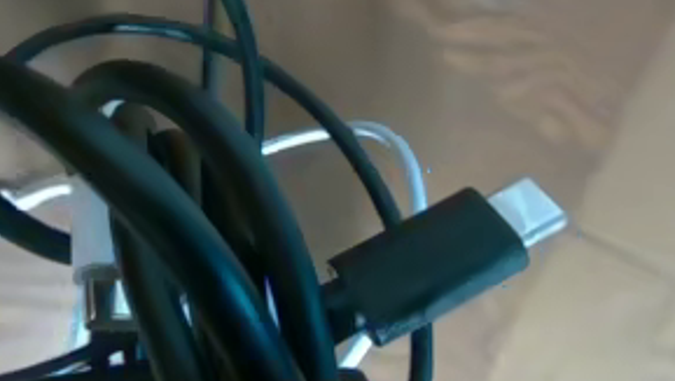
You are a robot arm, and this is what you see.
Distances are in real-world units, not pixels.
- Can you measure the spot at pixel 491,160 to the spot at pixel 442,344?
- 198mm.
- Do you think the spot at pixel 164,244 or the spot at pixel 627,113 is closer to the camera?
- The spot at pixel 164,244.
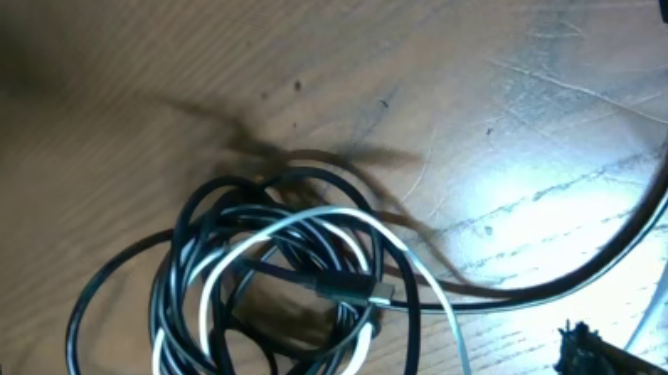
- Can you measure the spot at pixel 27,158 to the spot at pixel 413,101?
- 228mm.
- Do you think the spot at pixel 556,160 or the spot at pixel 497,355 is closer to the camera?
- The spot at pixel 556,160.
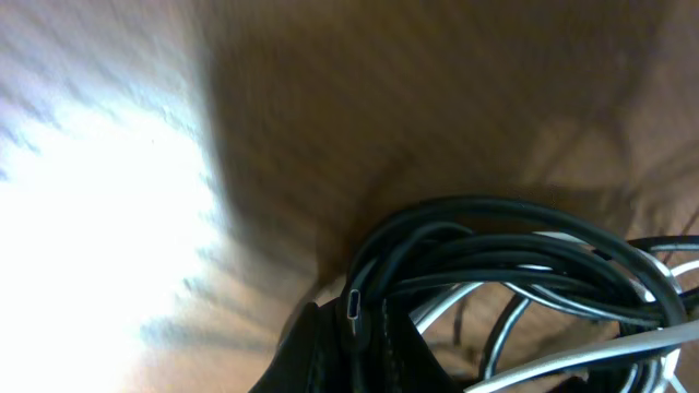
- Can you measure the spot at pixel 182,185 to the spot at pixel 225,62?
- 31mm.
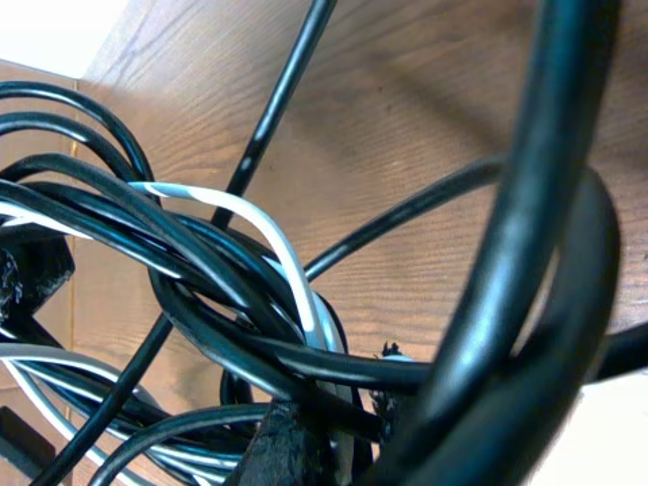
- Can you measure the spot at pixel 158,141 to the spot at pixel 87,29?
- 420mm.
